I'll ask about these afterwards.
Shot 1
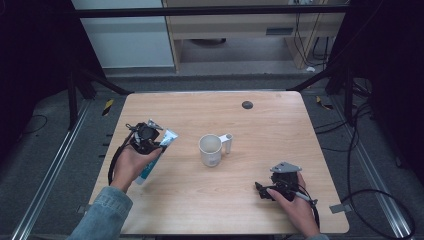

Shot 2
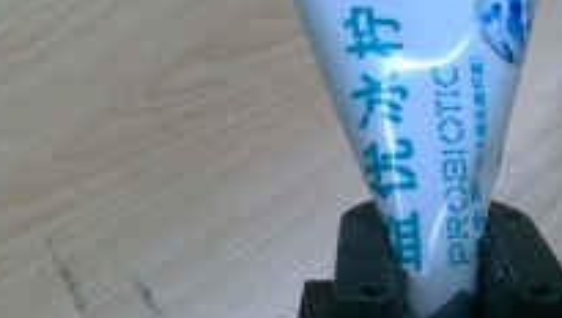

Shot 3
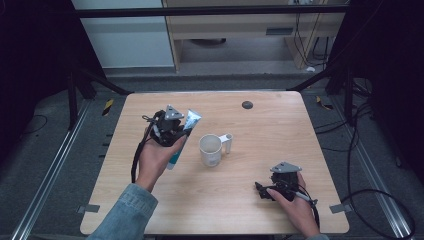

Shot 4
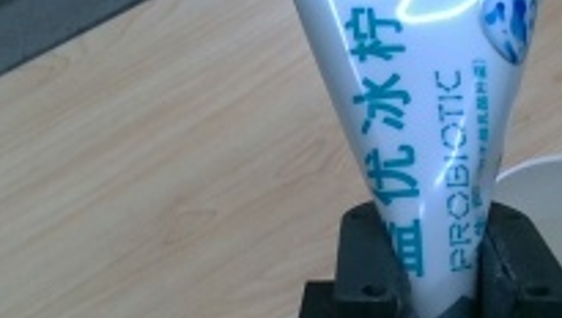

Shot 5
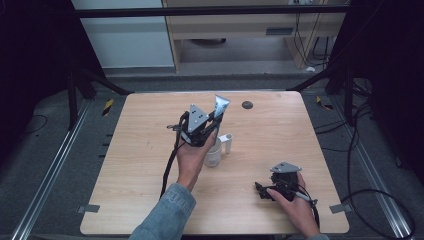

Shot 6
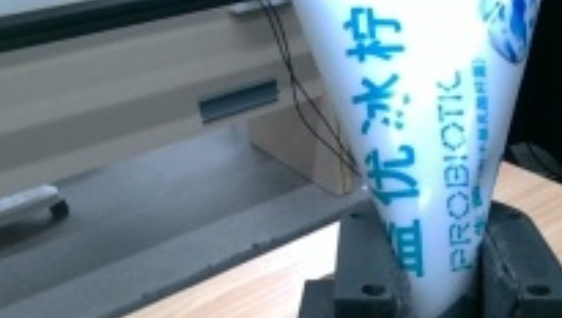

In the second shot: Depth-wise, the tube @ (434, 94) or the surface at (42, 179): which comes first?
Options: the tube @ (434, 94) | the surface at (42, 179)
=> the tube @ (434, 94)
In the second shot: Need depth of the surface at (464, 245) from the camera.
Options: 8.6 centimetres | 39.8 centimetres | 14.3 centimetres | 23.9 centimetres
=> 8.6 centimetres
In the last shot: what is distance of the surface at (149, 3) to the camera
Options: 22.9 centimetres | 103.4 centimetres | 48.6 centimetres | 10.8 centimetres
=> 103.4 centimetres
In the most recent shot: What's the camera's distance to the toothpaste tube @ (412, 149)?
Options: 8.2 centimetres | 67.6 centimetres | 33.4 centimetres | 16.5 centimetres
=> 8.2 centimetres
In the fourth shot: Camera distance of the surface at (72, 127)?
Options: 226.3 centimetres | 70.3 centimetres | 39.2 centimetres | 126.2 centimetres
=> 39.2 centimetres
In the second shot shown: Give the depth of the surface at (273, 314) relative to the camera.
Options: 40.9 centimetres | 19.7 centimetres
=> 19.7 centimetres
